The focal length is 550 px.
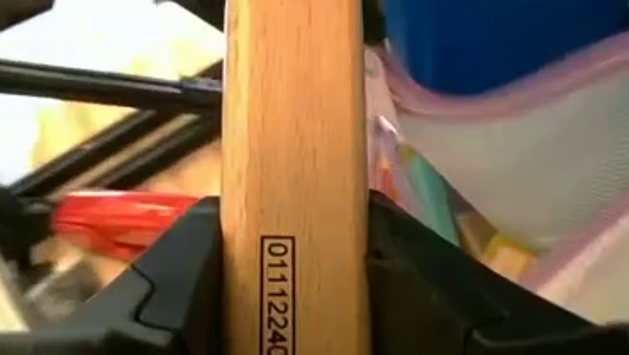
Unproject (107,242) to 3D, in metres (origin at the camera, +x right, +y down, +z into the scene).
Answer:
(-0.162, 0.051, 0.417)

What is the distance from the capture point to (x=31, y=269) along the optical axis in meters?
0.448

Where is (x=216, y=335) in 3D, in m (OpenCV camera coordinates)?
(-0.013, 0.021, 0.073)

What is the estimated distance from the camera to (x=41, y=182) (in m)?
0.484

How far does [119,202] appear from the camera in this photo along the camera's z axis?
0.400m

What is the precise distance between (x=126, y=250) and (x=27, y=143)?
237 mm

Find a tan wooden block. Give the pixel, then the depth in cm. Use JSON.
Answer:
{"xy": [292, 196], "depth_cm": 8.8}

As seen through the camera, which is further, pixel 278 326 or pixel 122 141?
pixel 122 141

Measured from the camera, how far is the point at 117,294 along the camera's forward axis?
65 millimetres

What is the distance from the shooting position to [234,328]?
3.31 inches

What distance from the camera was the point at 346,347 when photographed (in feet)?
0.282

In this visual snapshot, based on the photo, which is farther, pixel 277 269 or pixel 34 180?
pixel 34 180

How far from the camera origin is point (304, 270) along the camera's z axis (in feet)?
0.283

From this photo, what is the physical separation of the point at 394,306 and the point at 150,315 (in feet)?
0.113

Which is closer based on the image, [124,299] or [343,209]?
[124,299]

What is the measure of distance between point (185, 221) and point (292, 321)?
2.3 centimetres

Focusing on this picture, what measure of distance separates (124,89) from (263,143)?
1.156 ft

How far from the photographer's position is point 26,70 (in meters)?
0.362
